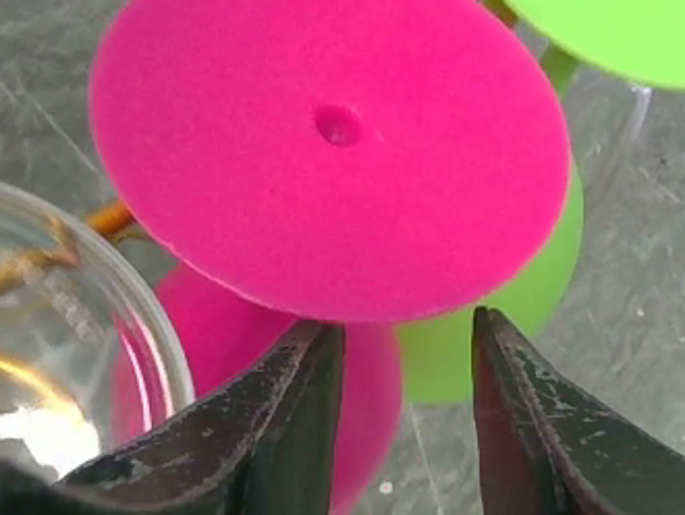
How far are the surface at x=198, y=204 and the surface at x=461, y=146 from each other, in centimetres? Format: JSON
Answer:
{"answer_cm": 3.6}
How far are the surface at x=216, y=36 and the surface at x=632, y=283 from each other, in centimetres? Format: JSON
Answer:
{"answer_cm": 49.0}
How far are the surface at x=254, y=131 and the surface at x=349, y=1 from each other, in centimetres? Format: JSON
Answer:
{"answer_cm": 3.4}
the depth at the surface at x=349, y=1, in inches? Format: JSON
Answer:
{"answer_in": 5.2}
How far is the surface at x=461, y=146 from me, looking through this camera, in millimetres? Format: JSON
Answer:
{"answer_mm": 110}
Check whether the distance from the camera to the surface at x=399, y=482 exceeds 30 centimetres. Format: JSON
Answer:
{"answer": true}
